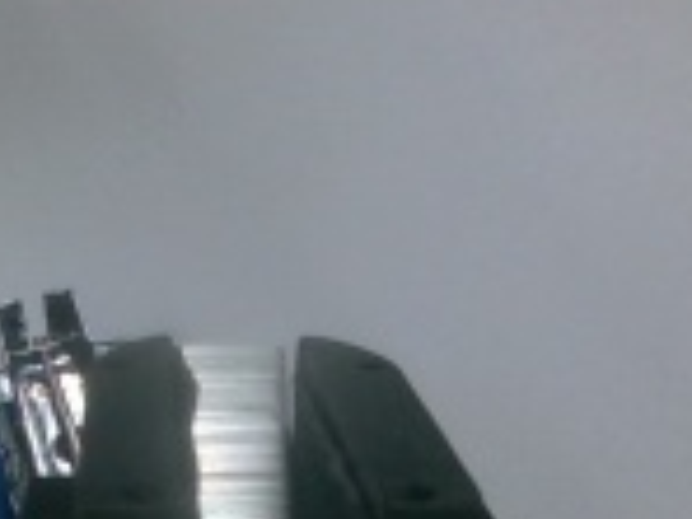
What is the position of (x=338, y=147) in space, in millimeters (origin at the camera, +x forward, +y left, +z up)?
(259, 3, 27)

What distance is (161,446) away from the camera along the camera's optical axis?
0.084m

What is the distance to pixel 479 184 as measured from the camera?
10.06 inches

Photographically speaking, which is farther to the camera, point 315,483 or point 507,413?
point 507,413

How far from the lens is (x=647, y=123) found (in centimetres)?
27.6

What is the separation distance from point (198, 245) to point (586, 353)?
0.285 feet

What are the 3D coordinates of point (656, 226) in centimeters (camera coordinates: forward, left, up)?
(25.4, -7.0, 0.7)

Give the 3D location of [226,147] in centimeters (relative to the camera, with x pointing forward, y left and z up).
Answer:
(25.4, 3.0, 2.8)

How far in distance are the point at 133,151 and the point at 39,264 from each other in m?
0.041

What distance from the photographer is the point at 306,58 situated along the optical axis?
0.916ft

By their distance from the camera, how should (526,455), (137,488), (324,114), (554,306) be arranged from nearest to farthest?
1. (137,488)
2. (526,455)
3. (554,306)
4. (324,114)

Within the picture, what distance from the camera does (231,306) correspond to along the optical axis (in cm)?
22.3

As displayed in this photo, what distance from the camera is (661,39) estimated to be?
299mm

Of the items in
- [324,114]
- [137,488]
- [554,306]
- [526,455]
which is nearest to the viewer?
[137,488]

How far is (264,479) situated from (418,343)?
13.5cm

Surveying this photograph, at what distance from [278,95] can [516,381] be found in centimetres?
9.8

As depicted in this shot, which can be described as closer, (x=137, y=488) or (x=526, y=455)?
(x=137, y=488)

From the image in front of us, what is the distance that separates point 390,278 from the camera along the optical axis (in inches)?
9.20

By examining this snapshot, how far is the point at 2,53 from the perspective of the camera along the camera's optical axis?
26.7 cm

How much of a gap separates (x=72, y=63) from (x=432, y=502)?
219 millimetres

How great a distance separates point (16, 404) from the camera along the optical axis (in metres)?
0.163

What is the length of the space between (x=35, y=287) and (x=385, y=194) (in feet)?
0.282
